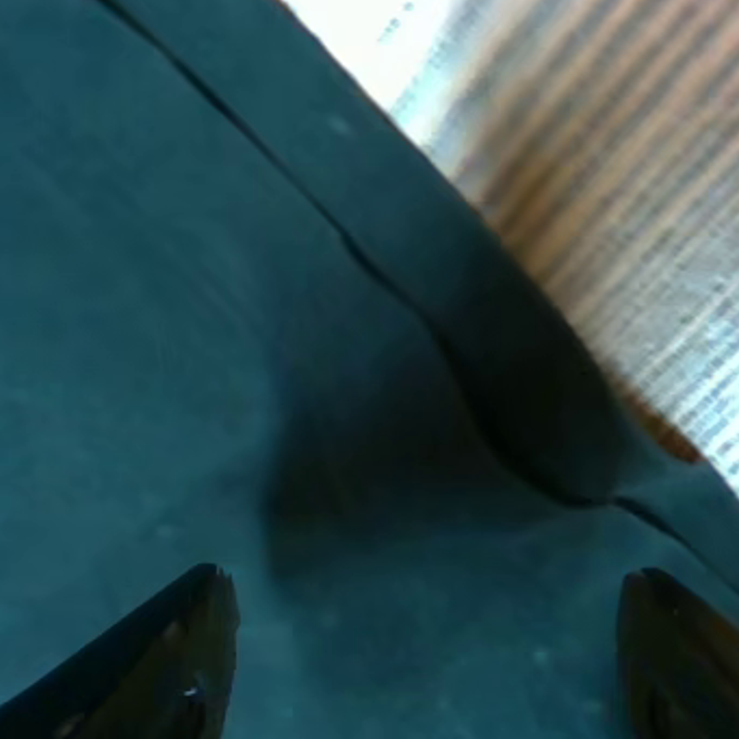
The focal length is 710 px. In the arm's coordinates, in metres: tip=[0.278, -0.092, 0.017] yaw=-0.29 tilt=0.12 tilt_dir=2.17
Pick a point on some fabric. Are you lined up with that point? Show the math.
Fabric: at (150, 336)
Spot straight below the gripper: (438, 502)
Gap right in the picture: about -0.048 m
Gap up in the picture: about 0.027 m
Picture right, in the arm's axes = (cos(yaw), sin(yaw)) = (cos(-0.29), sin(-0.29)) = (0.958, -0.286)
Picture up, in the arm's axes = (-sin(yaw), cos(yaw)) = (0.286, 0.958)
Move = gap right * picture right + gap up * picture up = -0.048 * (0.958, -0.286) + 0.027 * (0.286, 0.958) = (-0.038, 0.040) m
Target = tip + move = (0.278, -0.092) + (-0.038, 0.040) = (0.240, -0.052) m
Length of the move = sqrt((-0.038)^2 + 0.040^2) = 0.055 m
Lined up (within 0.02 m)? 0.055 >= 0.02, so no
